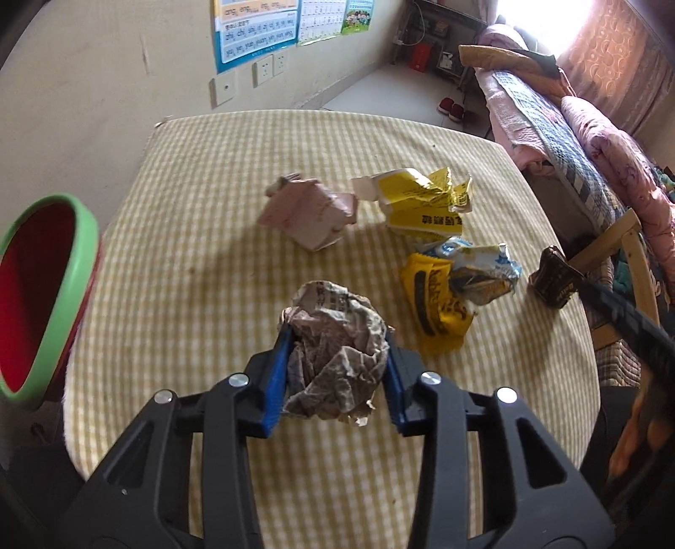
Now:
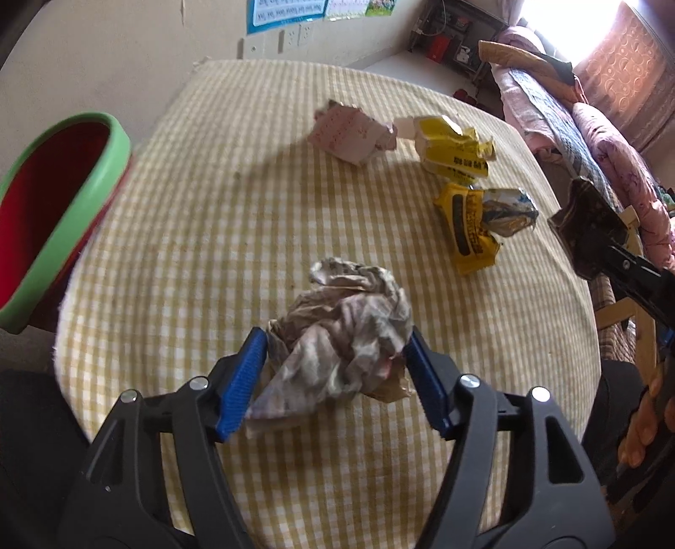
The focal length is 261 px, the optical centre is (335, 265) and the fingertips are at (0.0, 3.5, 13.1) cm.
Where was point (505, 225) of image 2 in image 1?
[481, 290]
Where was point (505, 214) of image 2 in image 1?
[481, 278]
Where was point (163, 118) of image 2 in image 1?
[125, 200]
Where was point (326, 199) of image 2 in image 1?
[279, 292]
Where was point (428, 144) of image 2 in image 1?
[390, 209]
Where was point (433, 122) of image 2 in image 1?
[395, 179]
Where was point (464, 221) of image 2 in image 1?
[426, 304]
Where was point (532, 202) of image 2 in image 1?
[512, 258]
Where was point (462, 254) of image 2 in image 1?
[428, 335]
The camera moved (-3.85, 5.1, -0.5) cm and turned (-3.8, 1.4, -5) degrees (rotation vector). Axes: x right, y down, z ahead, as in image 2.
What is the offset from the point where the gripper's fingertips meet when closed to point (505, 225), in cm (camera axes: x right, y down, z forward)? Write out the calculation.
In image 1: (481, 290)
Lens distortion: too large to triangulate
Estimated depth ~ 18.0 cm
Right of the camera ~ 14.0 cm
Down from the camera ~ -3.3 cm
From the fingertips = (right, down, depth) - fingertips = (14.0, -3.3, 18.0) - (0.0, 3.5, 13.1) = (14.0, -6.8, 4.9) cm
Is that point where the fingertips would close? no
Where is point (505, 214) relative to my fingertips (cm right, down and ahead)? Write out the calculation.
In image 1: (481, 278)
Lens distortion: too large to triangulate
Estimated depth ~ 17.8 cm
Right of the camera ~ 13.9 cm
Down from the camera ~ -4.2 cm
From the fingertips = (right, down, depth) - fingertips = (13.9, -4.2, 17.8) - (0.0, 3.5, 13.1) = (13.9, -7.7, 4.7) cm
Is that point where the fingertips would close? no
